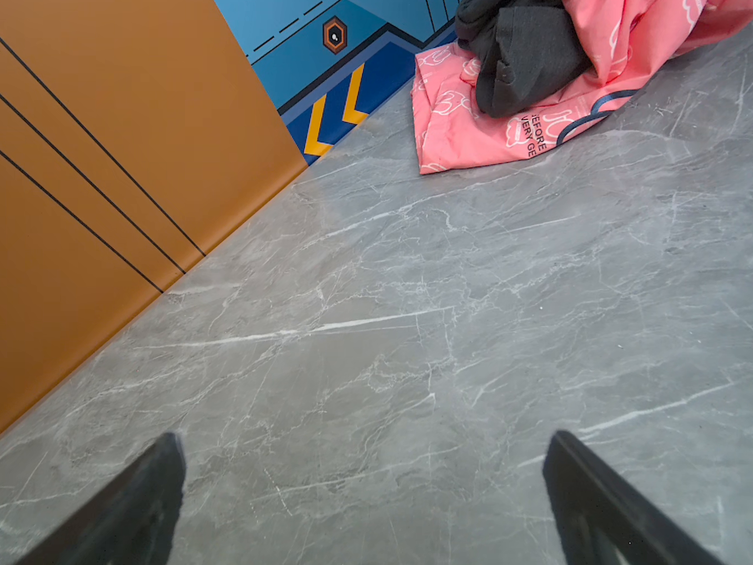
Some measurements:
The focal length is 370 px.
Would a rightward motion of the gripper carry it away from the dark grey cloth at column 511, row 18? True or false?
False
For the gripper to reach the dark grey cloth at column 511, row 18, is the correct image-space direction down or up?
Up
